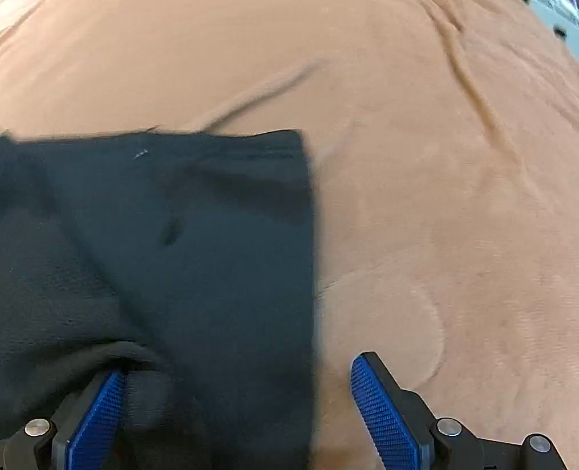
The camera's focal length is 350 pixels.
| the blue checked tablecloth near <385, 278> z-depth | Not in frame. |
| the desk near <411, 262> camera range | No desk in view. |
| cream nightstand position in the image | Not in view. |
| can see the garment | Yes. |
